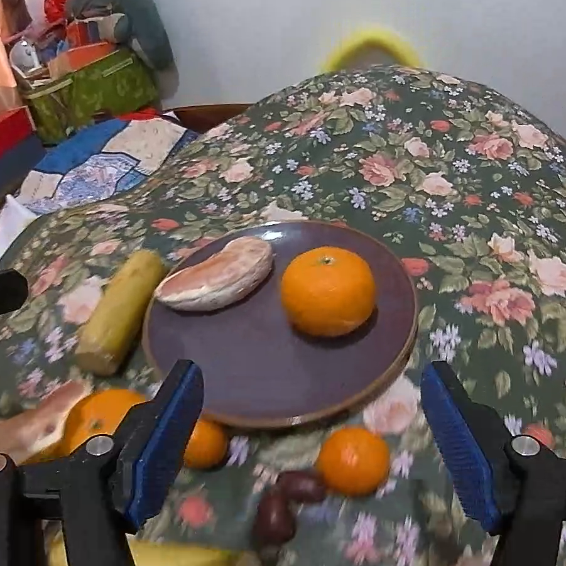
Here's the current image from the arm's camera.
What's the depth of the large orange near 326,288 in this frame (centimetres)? 24.0
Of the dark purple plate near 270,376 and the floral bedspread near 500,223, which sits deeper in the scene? floral bedspread
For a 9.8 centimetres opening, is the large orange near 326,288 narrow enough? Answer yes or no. yes
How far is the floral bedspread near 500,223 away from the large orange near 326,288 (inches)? 8.5
